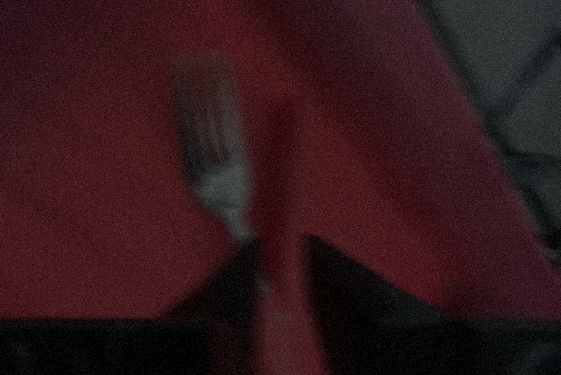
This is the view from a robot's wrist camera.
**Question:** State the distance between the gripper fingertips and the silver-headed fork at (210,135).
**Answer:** About 61 mm.

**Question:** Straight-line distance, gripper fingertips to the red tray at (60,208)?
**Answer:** Around 90 mm to the red tray at (60,208).

